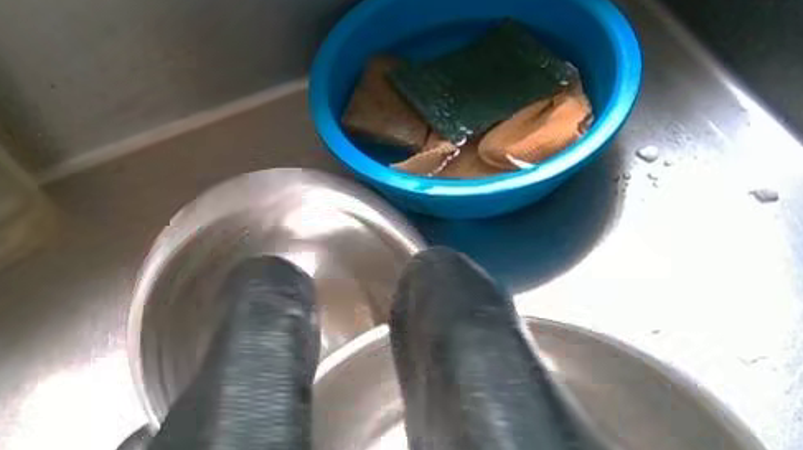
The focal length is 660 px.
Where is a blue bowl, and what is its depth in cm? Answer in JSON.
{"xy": [424, 17], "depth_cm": 37.0}
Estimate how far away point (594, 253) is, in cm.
31.0
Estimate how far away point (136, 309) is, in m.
0.288
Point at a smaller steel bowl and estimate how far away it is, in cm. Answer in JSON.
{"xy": [319, 220], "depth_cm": 30.5}
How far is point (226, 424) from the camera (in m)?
0.061
